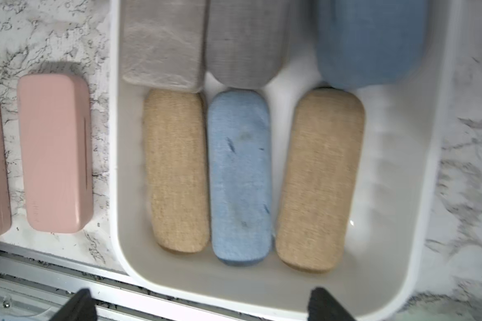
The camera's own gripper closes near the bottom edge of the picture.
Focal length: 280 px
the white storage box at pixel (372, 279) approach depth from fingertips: 10.9 centimeters.
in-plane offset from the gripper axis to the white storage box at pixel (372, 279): 14.6 centimeters to the right / 11.2 centimeters down.
